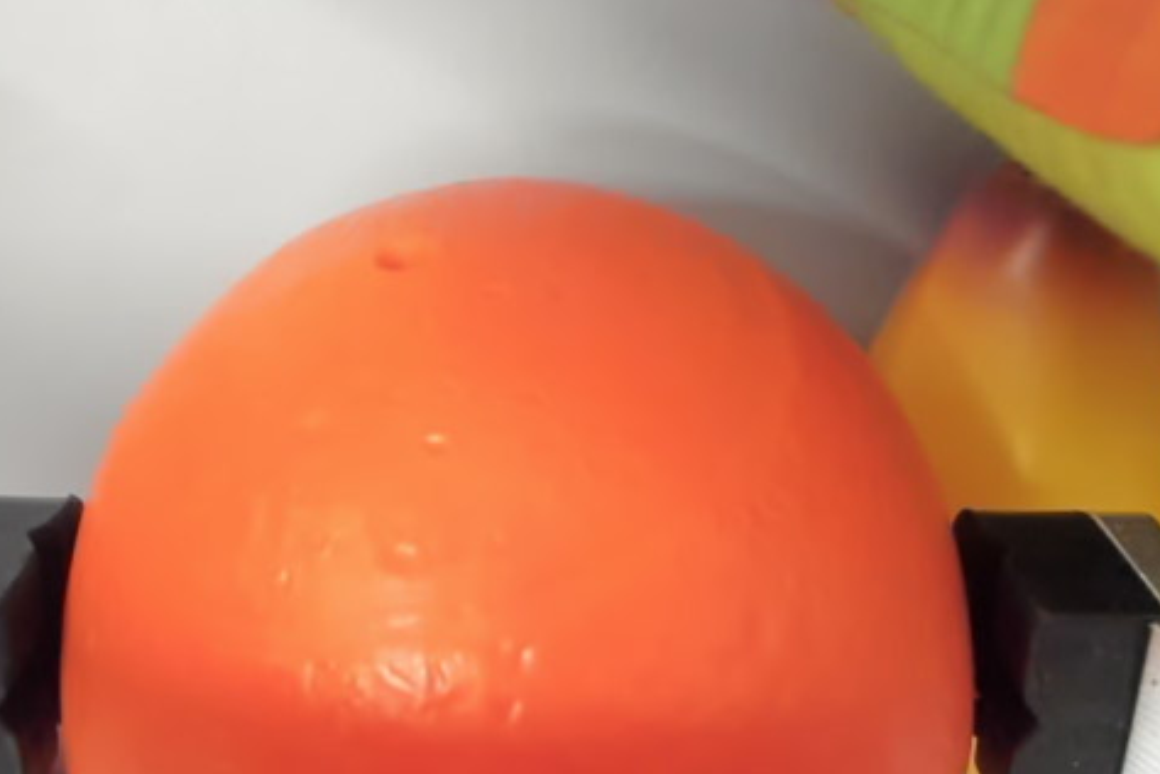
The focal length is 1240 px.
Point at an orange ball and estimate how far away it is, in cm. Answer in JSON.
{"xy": [512, 495], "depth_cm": 7.9}
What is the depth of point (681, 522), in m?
0.079
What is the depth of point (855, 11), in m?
0.114
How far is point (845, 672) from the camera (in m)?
0.080
